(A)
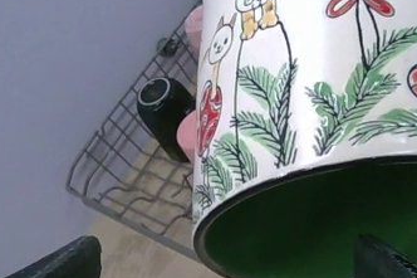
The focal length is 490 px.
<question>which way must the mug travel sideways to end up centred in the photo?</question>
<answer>left</answer>
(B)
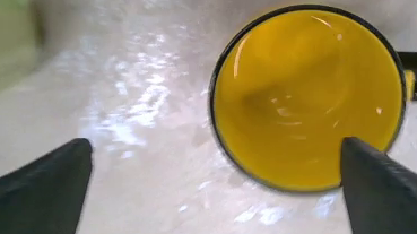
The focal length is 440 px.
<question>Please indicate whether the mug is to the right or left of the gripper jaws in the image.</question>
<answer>right</answer>
